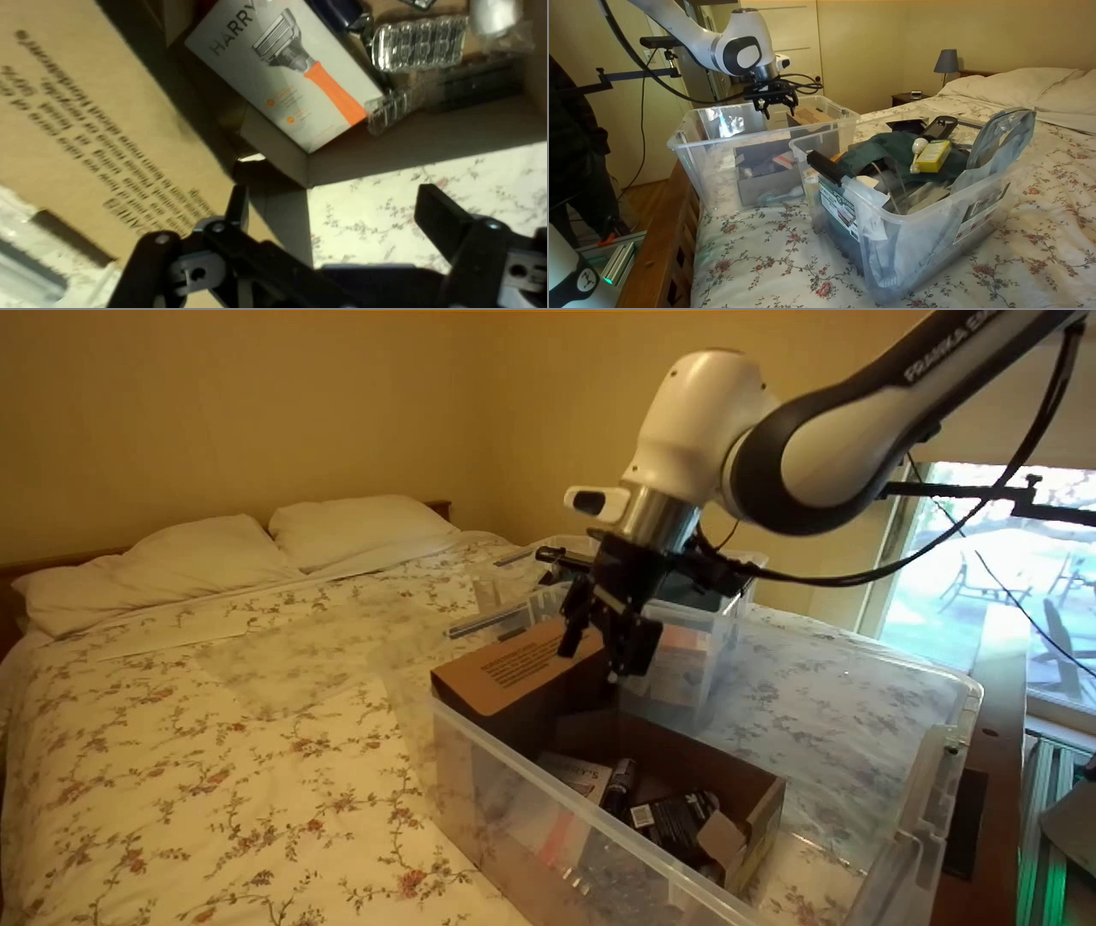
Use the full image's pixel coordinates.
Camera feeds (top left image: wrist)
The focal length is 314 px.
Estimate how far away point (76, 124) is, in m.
0.141
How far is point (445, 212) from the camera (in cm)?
13.4
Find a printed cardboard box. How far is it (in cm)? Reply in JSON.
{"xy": [98, 141], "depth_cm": 14.8}
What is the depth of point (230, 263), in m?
0.100
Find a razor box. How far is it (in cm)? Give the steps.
Location: (274, 85)
Edges: (251, 104), (323, 23)
Size in pixels = sqrt((323 - 251)^2 + (104 - 23)^2) = 108 px
Actual size: about 11.2 cm
Distance = focal length * actual size / size in pixels = 314 * 11.2 / 108 = 32.6 cm
